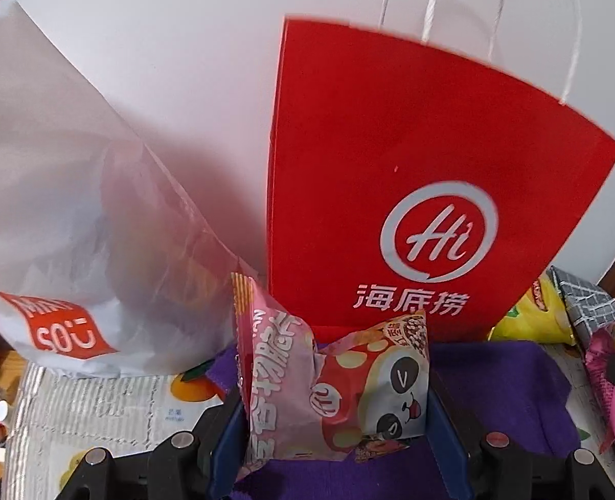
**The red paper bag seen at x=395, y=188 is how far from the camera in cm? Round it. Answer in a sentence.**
The depth of the red paper bag seen at x=395, y=188 is 18 cm.

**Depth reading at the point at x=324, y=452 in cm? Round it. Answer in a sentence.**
From the viewpoint of this photo, the point at x=324, y=452 is 8 cm away.

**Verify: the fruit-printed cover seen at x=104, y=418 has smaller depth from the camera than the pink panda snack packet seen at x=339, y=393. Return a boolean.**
false

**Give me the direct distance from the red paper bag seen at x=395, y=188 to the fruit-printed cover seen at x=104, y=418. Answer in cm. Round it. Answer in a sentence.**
As the crow flies, the red paper bag seen at x=395, y=188 to the fruit-printed cover seen at x=104, y=418 is 30 cm.

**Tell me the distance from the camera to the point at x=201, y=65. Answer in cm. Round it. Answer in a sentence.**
By my estimate, the point at x=201, y=65 is 22 cm from the camera.

